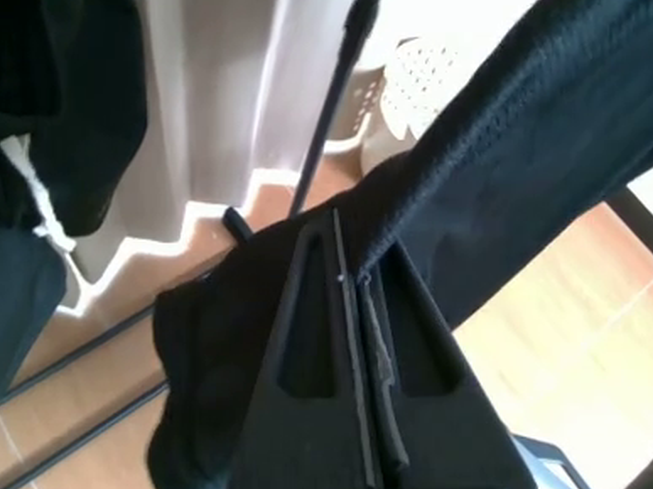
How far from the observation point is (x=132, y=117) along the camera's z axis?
569mm

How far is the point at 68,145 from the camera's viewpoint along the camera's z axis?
18.17 inches

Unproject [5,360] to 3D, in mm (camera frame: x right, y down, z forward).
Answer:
(-284, 102, 470)

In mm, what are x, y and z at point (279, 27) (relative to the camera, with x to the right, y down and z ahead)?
(-81, -369, 935)

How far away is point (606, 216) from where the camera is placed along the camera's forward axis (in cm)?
173.3

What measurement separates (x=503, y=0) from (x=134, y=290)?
117.3cm

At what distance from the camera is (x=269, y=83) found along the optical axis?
1.084 metres

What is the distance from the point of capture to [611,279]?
64.05 inches

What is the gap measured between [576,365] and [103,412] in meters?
1.189

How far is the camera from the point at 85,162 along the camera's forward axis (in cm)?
50.2

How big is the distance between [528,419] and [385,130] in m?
0.801

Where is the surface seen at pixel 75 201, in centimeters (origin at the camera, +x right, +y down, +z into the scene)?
(-23.7, -4.1, 50.7)

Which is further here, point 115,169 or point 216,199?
point 216,199

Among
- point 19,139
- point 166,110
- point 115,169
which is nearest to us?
point 19,139

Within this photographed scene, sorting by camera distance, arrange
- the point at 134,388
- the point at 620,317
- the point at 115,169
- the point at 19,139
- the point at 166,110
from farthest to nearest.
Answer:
1. the point at 620,317
2. the point at 134,388
3. the point at 166,110
4. the point at 115,169
5. the point at 19,139

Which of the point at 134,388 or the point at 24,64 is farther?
the point at 134,388

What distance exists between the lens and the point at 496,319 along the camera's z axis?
4.873 ft

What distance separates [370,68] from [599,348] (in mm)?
969

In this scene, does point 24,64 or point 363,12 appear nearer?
point 24,64

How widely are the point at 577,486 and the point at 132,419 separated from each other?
927 millimetres

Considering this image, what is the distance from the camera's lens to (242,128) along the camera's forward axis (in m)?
1.112

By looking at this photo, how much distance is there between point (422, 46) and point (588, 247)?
779 mm

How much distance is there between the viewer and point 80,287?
3.997 ft
